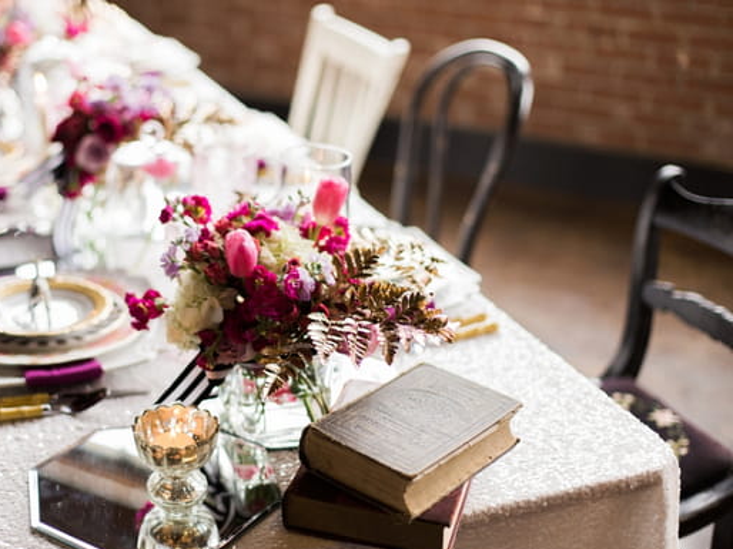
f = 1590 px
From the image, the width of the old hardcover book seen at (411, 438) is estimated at 0.14 m.
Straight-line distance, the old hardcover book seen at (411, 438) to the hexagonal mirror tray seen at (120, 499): 0.31 m.
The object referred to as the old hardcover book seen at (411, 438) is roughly 0.22 m long.
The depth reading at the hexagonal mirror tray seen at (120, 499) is 1.64 m.
